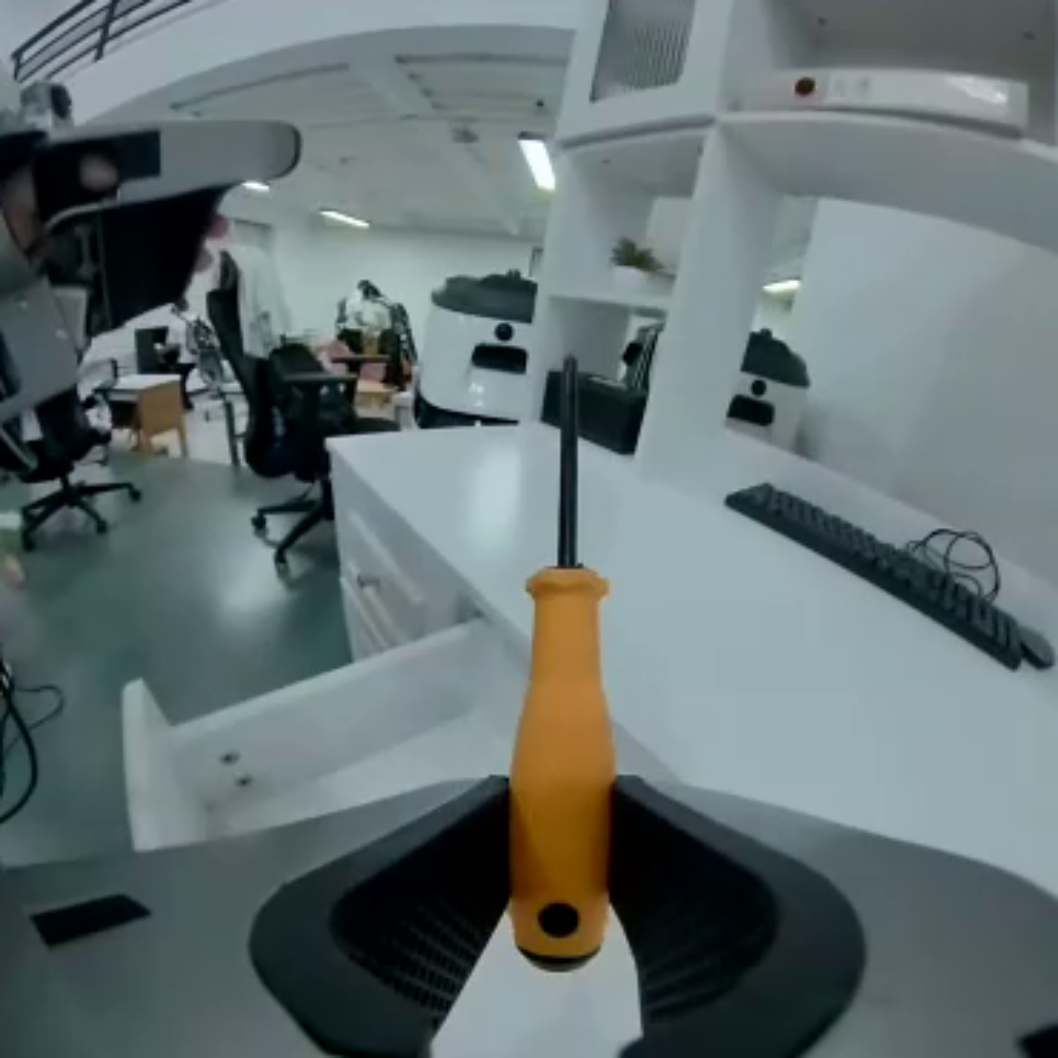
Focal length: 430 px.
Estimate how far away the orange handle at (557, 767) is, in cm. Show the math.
True span ≈ 2.4 cm
Endpoints: (512, 765), (612, 771)
Span in the image = √((612 − 512)² + (771 − 765)²) = 100 px
Depth = focal length × true span / span in the image = 430 × 2.4 / 100 = 10.3 cm
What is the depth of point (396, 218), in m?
3.874
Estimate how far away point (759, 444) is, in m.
0.738
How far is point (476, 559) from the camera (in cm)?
36.0
